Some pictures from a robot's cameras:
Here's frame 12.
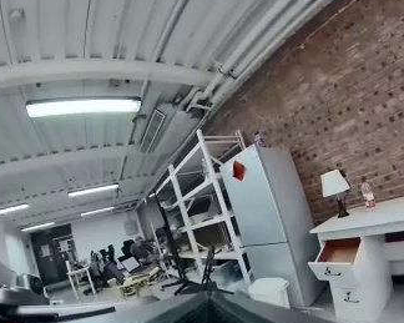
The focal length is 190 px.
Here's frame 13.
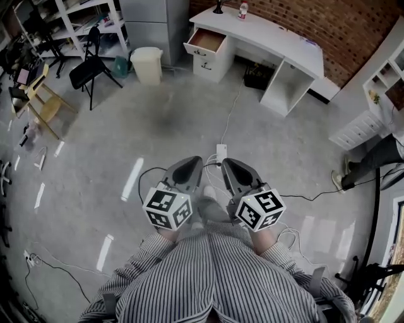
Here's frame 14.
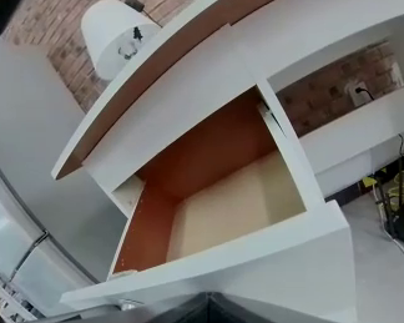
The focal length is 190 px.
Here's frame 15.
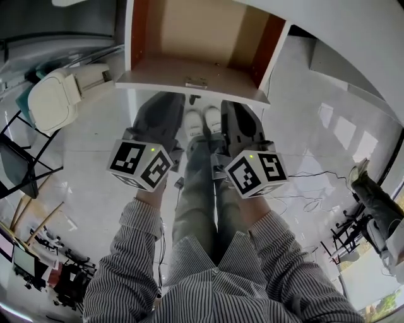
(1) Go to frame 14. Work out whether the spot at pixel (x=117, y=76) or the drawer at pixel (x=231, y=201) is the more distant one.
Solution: the drawer at pixel (x=231, y=201)
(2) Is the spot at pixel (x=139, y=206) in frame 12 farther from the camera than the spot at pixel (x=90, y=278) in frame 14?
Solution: yes
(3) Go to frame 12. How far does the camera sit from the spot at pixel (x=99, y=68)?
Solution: 1.84m
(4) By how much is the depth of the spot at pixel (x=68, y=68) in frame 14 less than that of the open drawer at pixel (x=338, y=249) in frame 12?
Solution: 0.24m
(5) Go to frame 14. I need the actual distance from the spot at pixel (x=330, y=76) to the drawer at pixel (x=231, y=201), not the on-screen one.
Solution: 0.72m
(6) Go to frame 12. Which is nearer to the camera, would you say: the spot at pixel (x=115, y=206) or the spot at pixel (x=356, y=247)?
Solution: the spot at pixel (x=356, y=247)
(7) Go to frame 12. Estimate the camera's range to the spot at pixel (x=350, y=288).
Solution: 0.89m
